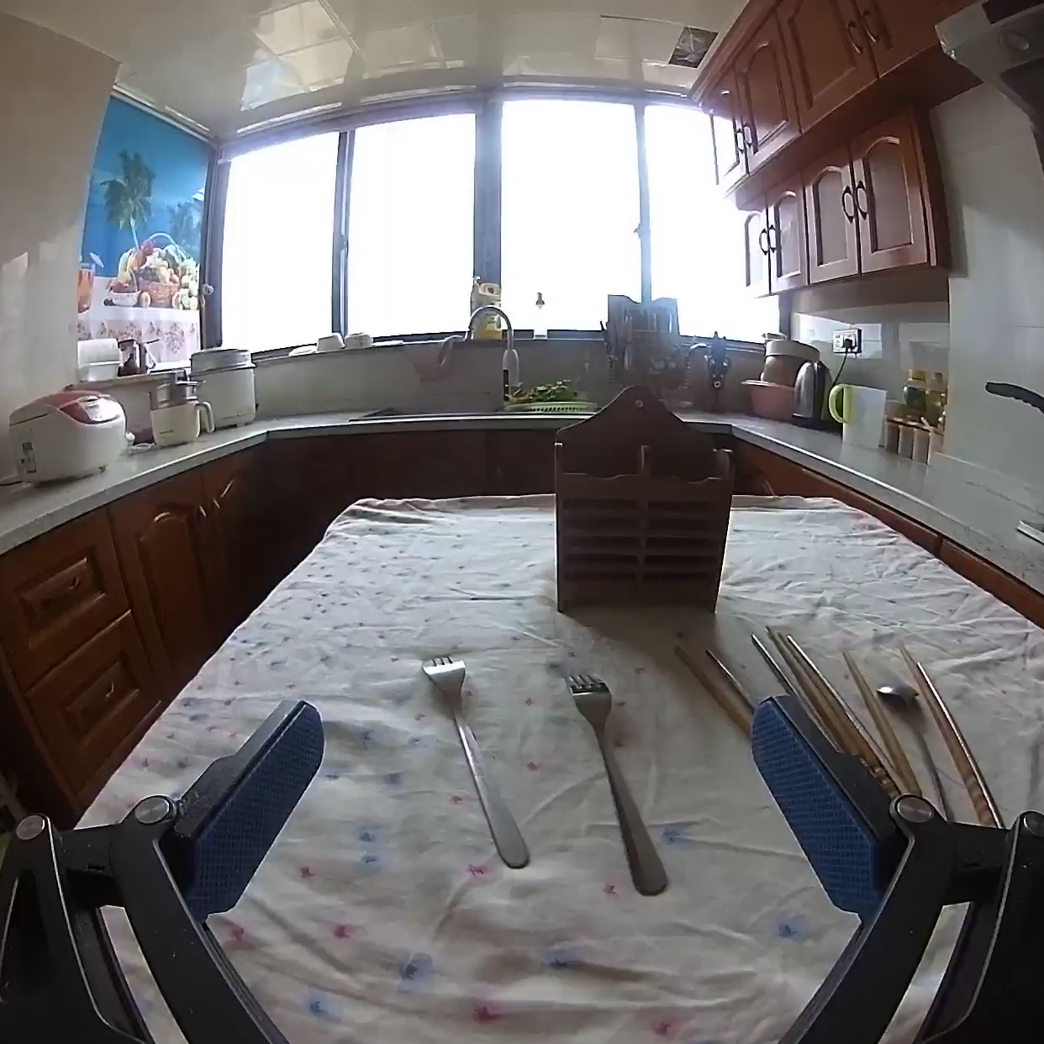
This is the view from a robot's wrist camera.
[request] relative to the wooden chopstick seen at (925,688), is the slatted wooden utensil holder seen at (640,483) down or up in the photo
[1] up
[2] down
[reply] 1
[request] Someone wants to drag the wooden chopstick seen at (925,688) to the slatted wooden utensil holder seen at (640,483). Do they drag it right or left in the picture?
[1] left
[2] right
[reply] 1
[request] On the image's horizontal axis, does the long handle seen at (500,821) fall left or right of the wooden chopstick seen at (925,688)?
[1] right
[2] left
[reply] 2
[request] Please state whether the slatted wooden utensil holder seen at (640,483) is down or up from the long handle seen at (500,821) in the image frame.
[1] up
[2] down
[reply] 1
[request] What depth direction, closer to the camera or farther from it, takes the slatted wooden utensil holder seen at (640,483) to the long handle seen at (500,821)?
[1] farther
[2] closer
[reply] 2
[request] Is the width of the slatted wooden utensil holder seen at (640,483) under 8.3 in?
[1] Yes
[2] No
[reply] 1
